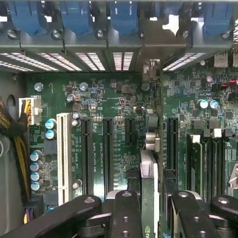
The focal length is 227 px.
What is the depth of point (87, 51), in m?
0.117
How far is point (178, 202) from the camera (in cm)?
9.6
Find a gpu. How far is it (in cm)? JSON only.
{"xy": [149, 175], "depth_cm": 13.7}
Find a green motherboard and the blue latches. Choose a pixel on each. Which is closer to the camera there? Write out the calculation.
Green motherboard: pixel (223, 106), depth ≈ 22.3 cm
Blue latches: pixel (124, 16), depth ≈ 9.4 cm
Comparison: 9.4 < 22.3
Closer: blue latches
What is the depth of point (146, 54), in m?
0.132
